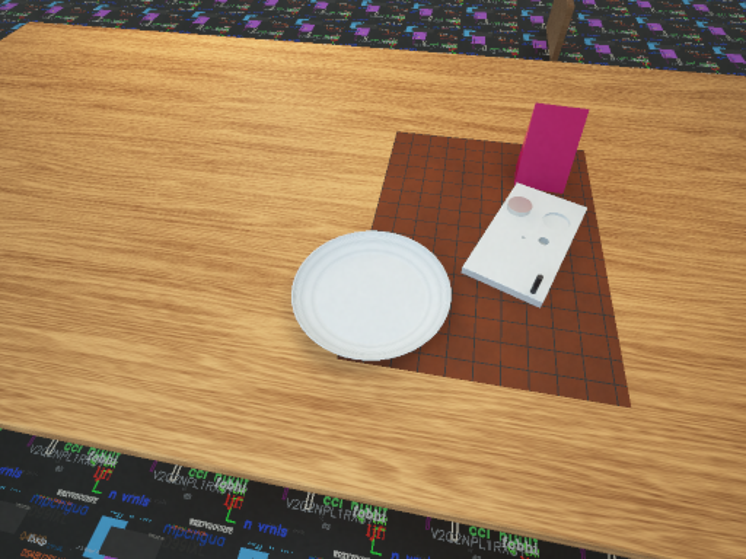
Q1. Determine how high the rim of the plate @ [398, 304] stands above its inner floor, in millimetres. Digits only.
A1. 14

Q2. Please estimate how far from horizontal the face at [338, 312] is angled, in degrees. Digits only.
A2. 0

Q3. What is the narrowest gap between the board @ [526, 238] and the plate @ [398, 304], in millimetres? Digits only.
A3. 27

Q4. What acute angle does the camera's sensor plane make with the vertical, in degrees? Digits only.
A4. 52

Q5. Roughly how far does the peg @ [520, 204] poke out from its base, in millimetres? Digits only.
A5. 7

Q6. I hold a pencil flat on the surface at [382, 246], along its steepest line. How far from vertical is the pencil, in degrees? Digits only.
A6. 67

